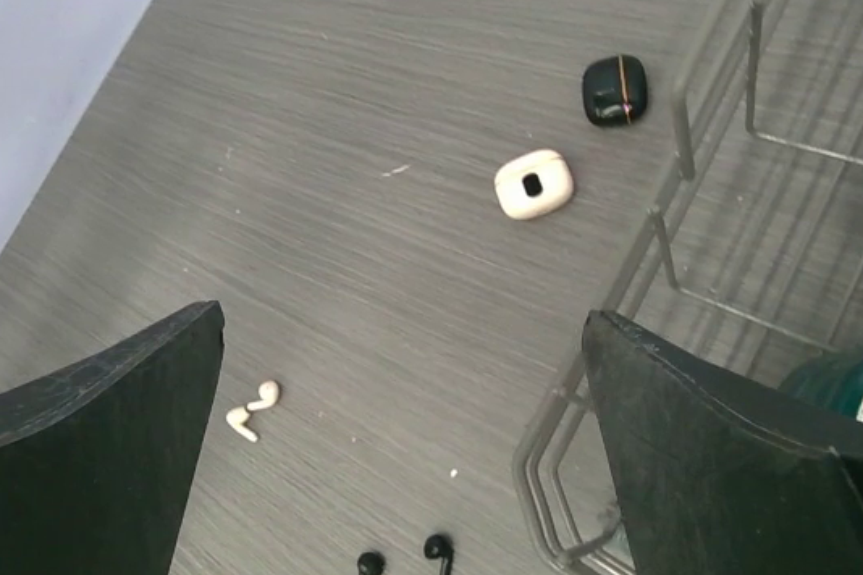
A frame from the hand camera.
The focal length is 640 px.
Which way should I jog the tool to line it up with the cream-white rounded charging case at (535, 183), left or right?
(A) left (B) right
(B)
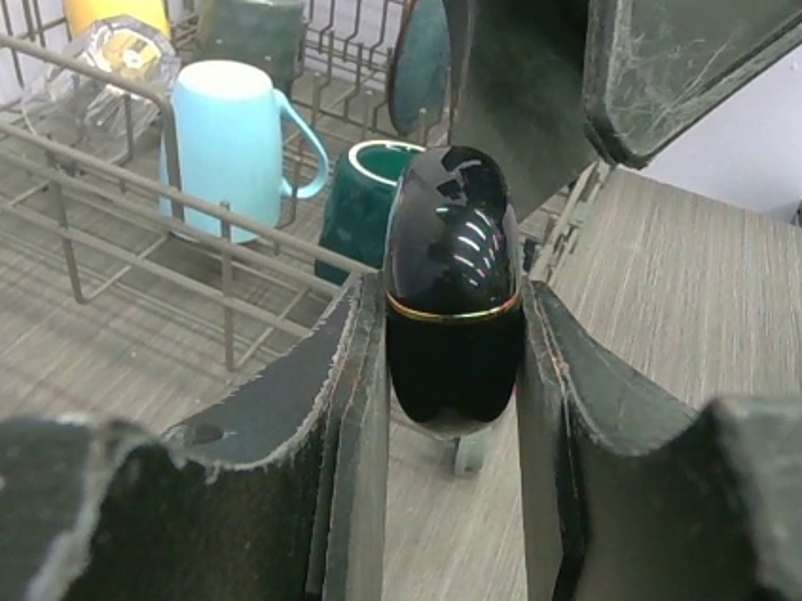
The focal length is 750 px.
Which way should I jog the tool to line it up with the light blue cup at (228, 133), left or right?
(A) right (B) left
(B)
